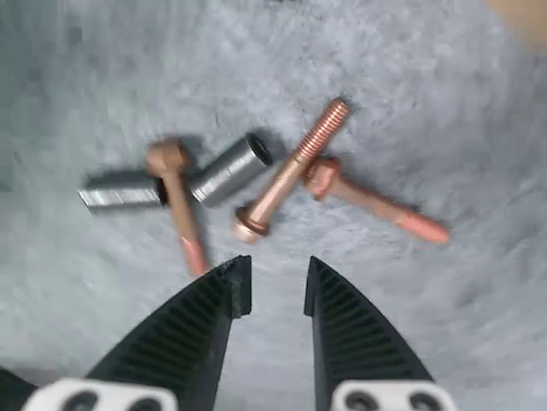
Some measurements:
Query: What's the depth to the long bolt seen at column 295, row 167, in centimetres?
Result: 16.5 cm.
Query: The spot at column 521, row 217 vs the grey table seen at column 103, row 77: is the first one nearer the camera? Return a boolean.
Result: False
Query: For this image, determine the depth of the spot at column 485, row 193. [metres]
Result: 0.179 m.
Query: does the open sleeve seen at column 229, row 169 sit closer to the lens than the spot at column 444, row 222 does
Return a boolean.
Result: True
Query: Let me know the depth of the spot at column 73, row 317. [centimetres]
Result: 22.5 cm.
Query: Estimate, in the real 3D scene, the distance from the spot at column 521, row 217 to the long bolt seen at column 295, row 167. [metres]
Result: 0.113 m.
